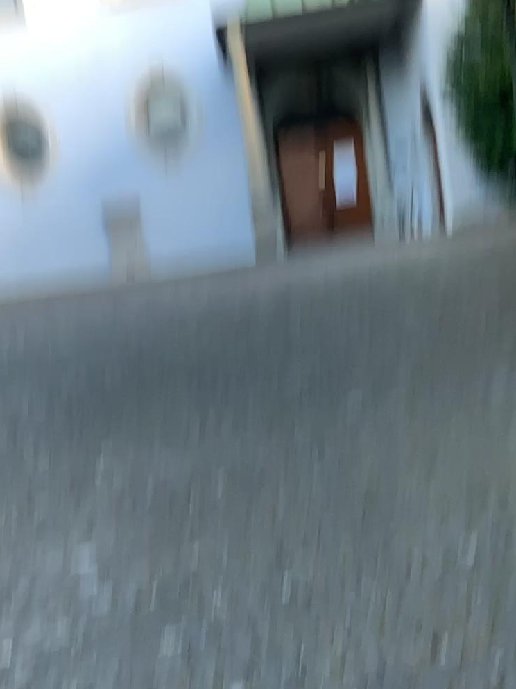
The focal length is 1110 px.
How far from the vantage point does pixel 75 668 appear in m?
2.81

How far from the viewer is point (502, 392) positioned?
4667mm

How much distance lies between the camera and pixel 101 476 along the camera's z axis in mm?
4502

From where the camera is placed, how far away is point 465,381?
16.2 feet

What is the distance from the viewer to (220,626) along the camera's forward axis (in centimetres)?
291

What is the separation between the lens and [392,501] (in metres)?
3.64

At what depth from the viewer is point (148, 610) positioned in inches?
122

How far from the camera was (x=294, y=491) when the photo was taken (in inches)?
154

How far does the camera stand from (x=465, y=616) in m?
2.73
